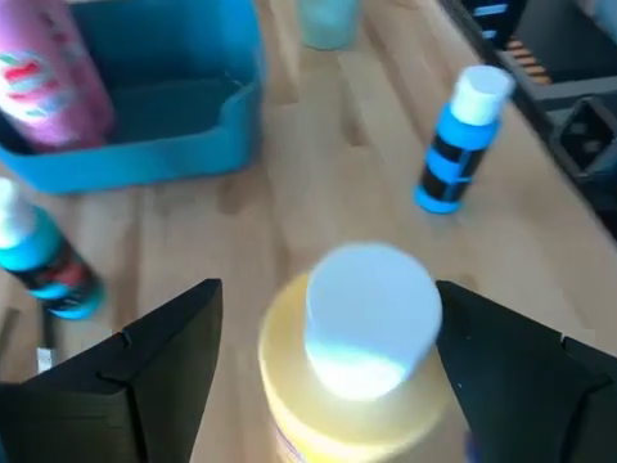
Of the spot at (232, 35) and the spot at (180, 310), which has the smaller depth?
spot at (180, 310)
Straight-line distance, the spot at (384, 100) to the yellow bottle at pixel (354, 346), in inches? Round it.
13
The spot at (98, 41) and the spot at (232, 35): distance, in inches? Round it.
4
